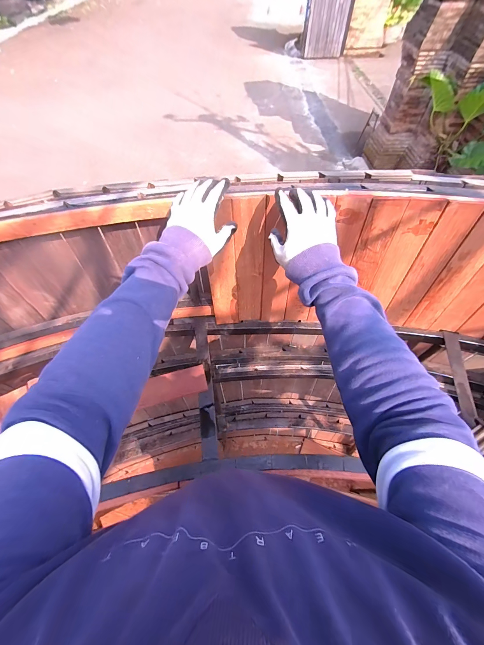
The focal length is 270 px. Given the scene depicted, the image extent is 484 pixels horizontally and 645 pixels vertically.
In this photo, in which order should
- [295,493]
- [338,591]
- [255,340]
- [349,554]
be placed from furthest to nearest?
[255,340] → [295,493] → [349,554] → [338,591]

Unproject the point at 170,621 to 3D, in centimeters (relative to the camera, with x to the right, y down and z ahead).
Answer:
(-4.5, 18.7, 16.7)

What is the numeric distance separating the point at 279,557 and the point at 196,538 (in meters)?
0.075

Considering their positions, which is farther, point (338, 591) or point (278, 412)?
point (278, 412)

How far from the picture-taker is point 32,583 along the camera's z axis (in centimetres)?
18.4

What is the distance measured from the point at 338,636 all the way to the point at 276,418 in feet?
3.334

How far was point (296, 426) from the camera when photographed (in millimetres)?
1132

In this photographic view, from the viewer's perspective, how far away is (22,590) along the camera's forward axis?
0.177 meters

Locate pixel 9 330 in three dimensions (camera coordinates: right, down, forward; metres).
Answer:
(-0.596, 0.021, 0.687)

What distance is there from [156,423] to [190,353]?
1.356 feet

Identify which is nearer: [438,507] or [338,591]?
[338,591]

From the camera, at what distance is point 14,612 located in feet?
0.544

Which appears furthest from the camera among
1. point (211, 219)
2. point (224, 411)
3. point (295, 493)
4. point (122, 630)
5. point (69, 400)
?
point (224, 411)

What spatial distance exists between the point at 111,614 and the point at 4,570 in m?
0.078

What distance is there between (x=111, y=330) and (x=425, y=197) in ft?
1.883

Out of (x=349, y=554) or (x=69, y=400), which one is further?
(x=69, y=400)

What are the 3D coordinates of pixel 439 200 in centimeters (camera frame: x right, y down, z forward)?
(35.8, -22.2, 48.5)

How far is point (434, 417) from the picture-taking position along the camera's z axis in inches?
11.24

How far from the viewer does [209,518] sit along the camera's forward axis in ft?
0.897

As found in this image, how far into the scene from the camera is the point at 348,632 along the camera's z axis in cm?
16.3

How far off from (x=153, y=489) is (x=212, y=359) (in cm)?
42.9

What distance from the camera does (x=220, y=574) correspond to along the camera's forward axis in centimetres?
20.1

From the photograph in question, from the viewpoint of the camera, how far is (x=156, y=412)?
109.4cm
